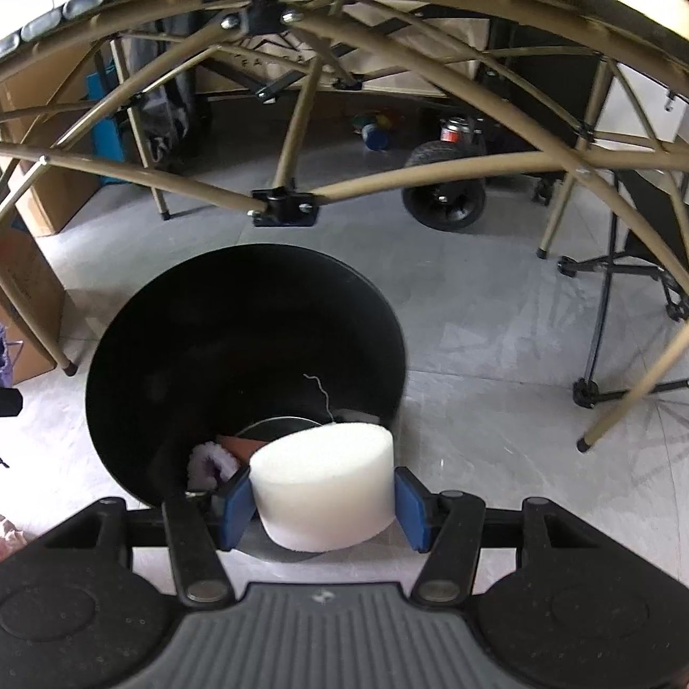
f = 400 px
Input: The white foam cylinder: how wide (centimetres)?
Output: 4.4 cm.
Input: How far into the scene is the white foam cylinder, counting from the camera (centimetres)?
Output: 11.4 cm.
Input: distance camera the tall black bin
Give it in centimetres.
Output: 37.6 cm.
